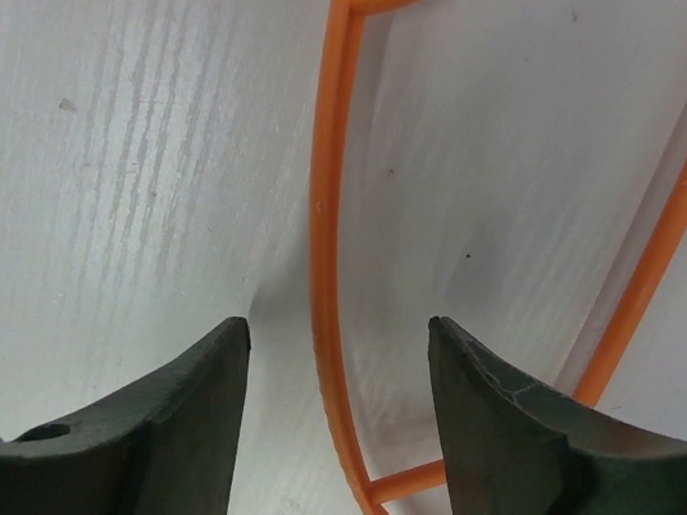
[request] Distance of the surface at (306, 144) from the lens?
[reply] 5.6 inches
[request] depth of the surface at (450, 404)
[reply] 4.7 inches
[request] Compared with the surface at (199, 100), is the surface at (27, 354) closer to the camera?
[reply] No
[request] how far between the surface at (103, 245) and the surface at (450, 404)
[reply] 4.0 inches
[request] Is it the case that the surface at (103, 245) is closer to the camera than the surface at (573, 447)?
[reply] No
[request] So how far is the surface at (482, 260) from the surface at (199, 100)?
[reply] 3.3 inches
